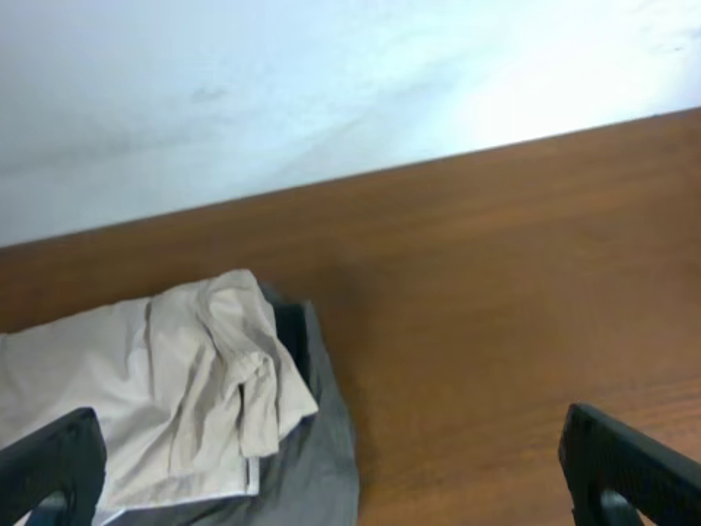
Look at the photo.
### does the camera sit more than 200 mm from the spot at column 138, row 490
Yes.

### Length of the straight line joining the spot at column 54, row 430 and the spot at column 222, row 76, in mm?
518

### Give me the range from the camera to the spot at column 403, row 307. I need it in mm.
561

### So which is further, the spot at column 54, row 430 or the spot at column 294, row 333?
spot at column 294, row 333

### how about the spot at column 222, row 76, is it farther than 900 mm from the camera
No.

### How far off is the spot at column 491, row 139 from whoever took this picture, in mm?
702

